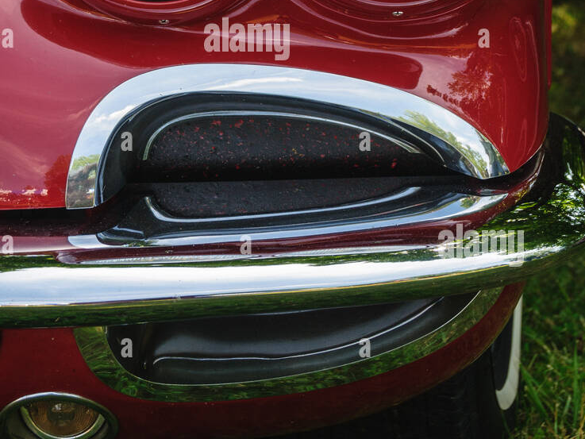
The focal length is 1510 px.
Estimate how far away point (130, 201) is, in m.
1.01
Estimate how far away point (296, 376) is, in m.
1.03
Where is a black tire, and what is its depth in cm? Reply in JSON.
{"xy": [427, 423], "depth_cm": 119.5}
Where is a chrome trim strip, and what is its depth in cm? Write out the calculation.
Pixel: (291, 87)
Edges: (92, 110), (496, 150)
Apparent size = √((496 - 92)² + (150 - 110)²) = 406 px
Physical size ≈ 27.0 cm
Depth = focal length × physical size / apparent size = 1510 × 27.0 / 406 = 100.4 cm
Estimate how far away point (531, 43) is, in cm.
104.9
